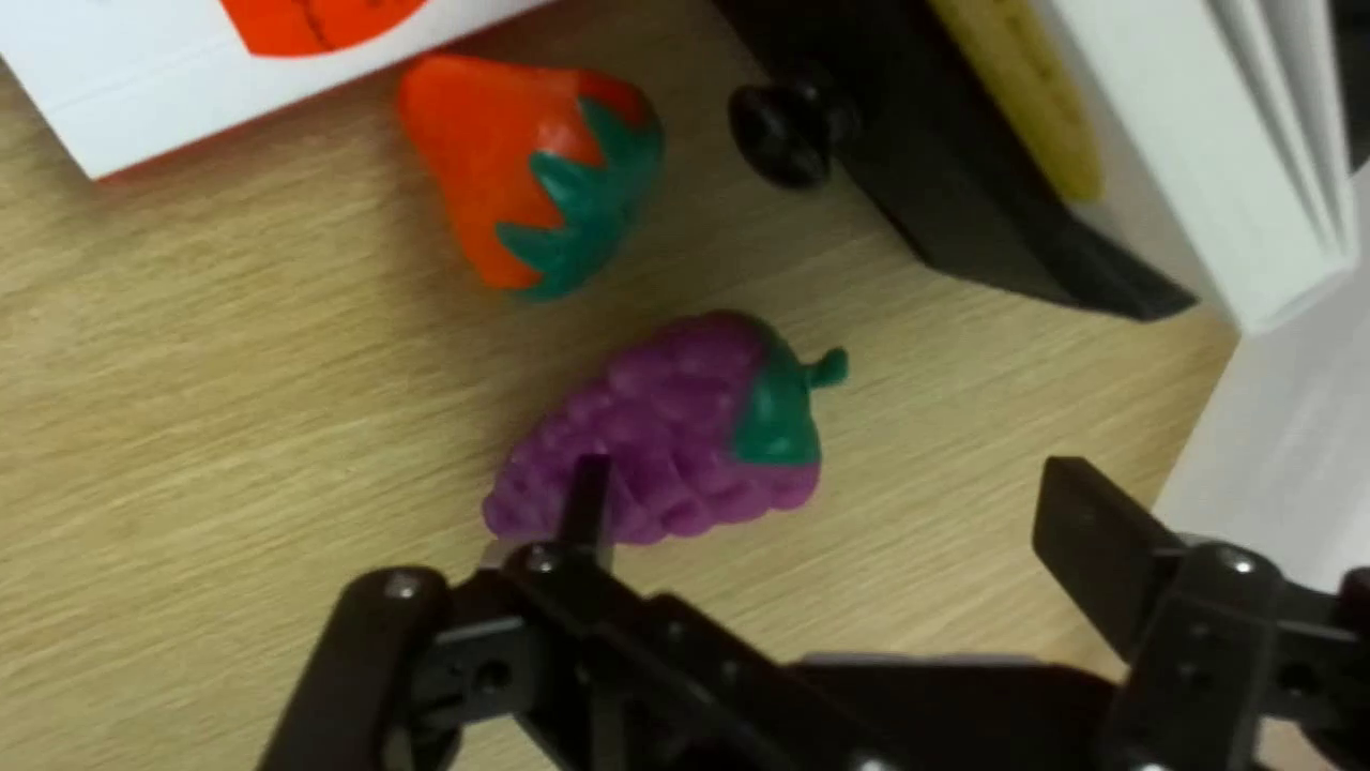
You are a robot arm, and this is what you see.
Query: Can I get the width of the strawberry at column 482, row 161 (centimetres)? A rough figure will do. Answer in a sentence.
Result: The real width of the strawberry at column 482, row 161 is roughly 4 cm.
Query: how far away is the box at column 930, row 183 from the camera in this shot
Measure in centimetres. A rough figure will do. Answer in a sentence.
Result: The box at column 930, row 183 has a depth from the camera of 14 cm.
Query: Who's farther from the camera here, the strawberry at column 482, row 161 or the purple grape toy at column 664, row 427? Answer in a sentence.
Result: Of the strawberry at column 482, row 161 and the purple grape toy at column 664, row 427, the more distant from the viewpoint is the purple grape toy.
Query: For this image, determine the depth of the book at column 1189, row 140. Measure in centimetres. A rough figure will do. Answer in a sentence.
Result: Looking through the camera, the book at column 1189, row 140 is about 8 cm away.
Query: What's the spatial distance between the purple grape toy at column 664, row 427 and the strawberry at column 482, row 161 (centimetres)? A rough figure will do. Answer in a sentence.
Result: A straight line from the purple grape toy at column 664, row 427 to the strawberry at column 482, row 161 would be 6 cm long.
